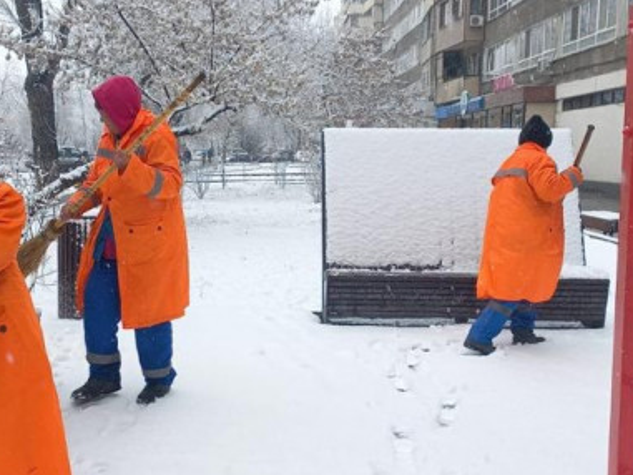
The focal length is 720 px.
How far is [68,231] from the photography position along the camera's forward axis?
218 inches

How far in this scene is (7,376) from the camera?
6.52 feet

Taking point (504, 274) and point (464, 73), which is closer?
point (504, 274)

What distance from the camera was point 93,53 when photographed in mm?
11447

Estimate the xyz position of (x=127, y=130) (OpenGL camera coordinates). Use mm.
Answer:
(-946, 535, -3534)

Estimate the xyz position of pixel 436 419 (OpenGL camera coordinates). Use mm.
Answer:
(595, -917, -3750)

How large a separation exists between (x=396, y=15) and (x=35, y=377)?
5368 cm

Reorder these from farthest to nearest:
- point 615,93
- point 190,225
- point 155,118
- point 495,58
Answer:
point 495,58 → point 615,93 → point 190,225 → point 155,118

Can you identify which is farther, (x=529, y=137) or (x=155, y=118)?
(x=529, y=137)

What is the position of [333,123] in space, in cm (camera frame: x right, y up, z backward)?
(40, 297, -1896)

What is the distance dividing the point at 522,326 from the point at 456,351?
1.70 feet

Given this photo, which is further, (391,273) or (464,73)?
(464,73)

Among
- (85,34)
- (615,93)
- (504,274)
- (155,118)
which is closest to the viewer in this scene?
(155,118)

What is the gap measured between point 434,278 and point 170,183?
2.69 metres

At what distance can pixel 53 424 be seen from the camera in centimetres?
210

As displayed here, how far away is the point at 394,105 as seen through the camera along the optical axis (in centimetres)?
2288

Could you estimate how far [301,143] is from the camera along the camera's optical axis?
69.9 ft

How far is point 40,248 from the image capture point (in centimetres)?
281

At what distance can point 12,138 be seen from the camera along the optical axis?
2537 centimetres

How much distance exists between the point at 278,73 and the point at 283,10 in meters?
1.02

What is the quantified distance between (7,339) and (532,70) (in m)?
29.1

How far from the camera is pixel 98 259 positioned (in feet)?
11.8

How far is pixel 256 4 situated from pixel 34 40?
4111 millimetres
